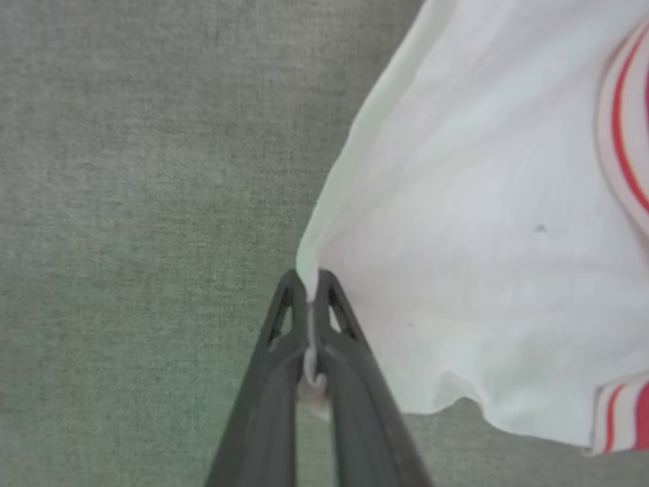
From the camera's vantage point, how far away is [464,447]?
13.3 centimetres

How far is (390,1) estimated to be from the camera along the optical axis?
0.12 meters

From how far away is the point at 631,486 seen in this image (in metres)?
0.14

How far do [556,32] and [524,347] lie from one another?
3.78 inches

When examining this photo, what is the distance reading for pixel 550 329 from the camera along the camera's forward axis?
124mm

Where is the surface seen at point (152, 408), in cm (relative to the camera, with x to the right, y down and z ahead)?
(-5.6, 5.3, 12.6)

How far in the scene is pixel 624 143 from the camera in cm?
12.1

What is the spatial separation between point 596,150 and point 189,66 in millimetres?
132

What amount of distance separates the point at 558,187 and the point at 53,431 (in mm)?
182

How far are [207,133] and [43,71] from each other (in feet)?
0.19

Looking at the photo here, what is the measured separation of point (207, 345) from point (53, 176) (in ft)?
0.24

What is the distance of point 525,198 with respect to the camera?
0.404 ft

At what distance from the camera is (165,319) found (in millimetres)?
122

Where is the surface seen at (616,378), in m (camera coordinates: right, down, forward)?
(0.094, 0.044, 0.127)

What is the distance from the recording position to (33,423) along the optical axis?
12.5cm

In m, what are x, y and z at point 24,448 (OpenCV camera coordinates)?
(-0.100, 0.068, 0.125)

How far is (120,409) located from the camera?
12.6cm

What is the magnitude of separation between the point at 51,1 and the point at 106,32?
0.075 ft
